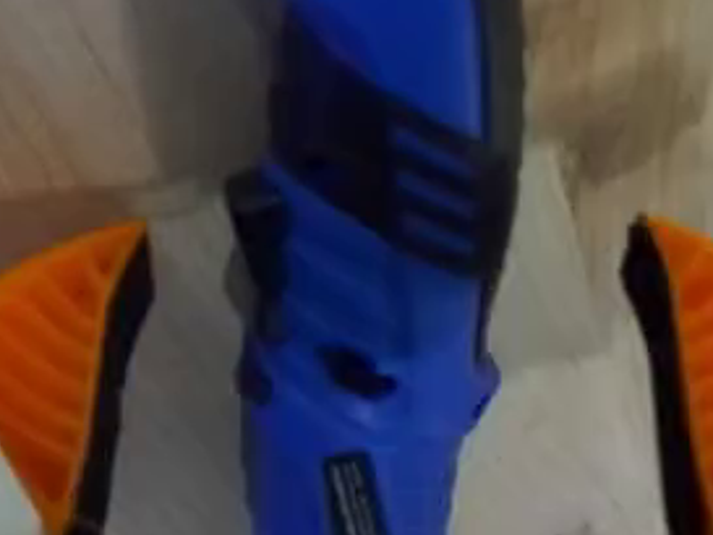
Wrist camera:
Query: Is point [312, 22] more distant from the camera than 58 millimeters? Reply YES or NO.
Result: YES.
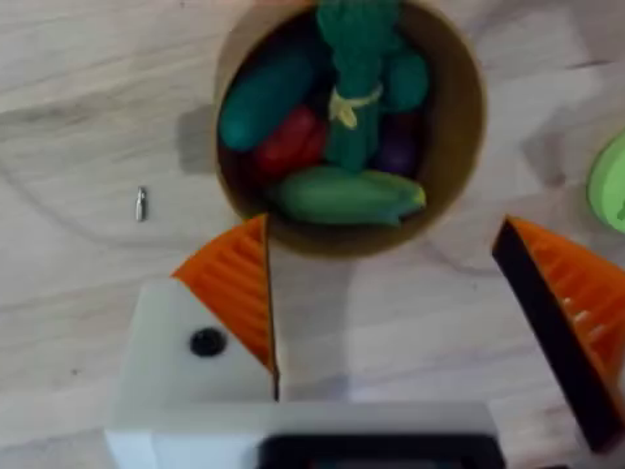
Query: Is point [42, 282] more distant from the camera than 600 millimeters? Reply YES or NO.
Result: NO.
